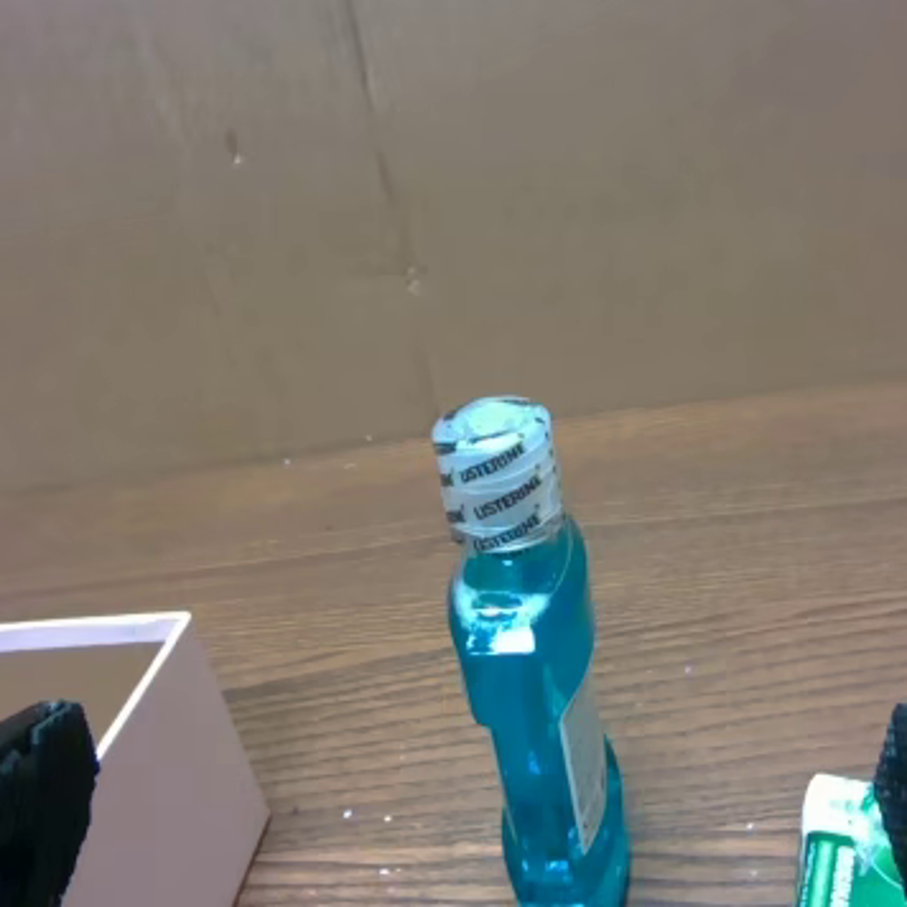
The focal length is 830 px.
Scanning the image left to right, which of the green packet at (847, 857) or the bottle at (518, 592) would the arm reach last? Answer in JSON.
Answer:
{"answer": "the green packet"}
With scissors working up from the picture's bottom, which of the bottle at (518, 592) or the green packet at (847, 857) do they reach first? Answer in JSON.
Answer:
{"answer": "the green packet"}
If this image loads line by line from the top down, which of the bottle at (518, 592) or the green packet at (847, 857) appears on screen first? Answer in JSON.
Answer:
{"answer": "the bottle"}
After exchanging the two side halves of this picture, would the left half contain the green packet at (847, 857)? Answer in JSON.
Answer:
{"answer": "yes"}
